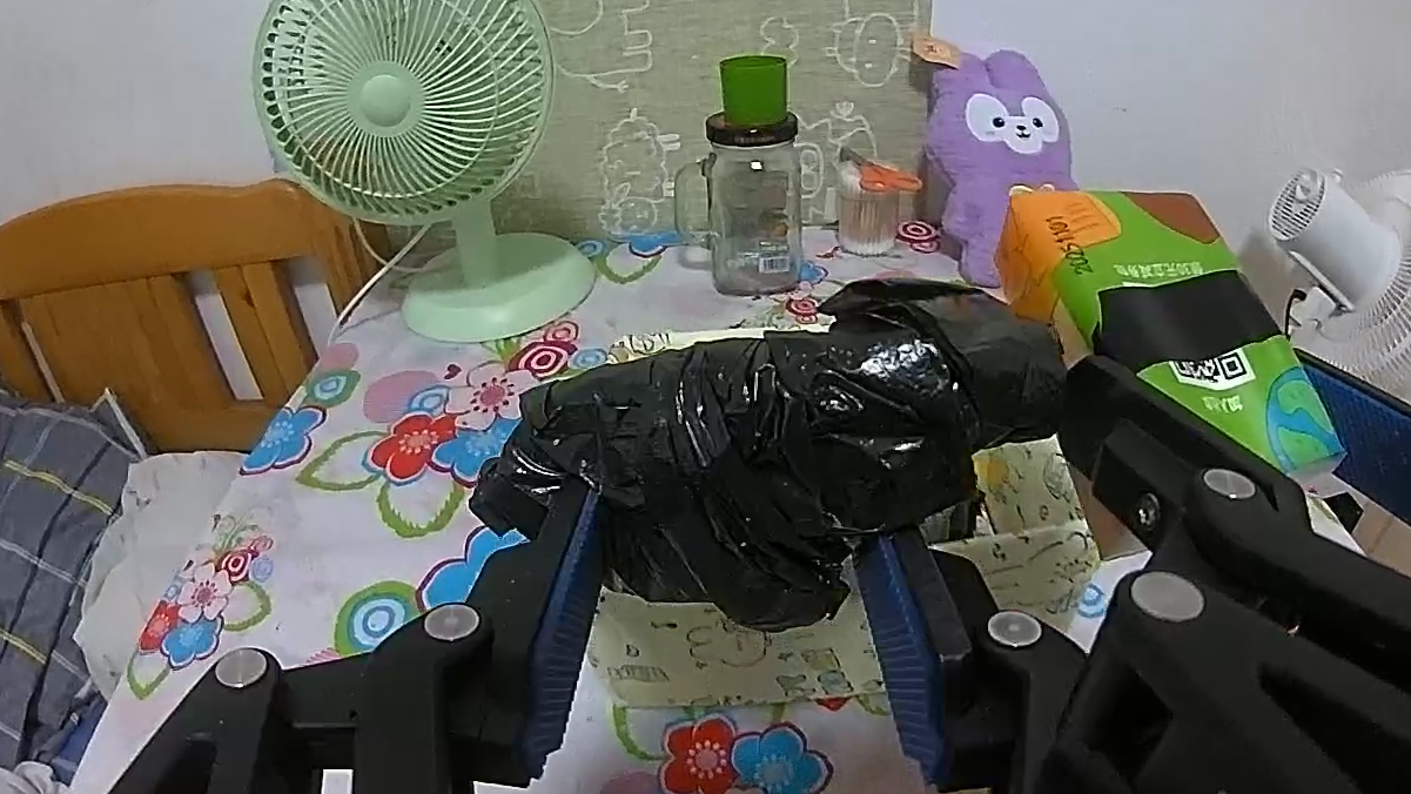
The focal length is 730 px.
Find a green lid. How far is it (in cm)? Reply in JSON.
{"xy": [753, 81], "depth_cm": 51.9}
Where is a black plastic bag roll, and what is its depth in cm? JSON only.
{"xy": [740, 468], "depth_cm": 9.8}
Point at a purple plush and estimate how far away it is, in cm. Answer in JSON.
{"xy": [995, 123], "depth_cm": 57.9}
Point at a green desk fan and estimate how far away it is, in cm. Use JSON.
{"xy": [401, 54], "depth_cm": 40.0}
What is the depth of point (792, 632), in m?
0.238
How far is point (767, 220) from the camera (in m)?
0.565
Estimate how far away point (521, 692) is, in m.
0.069
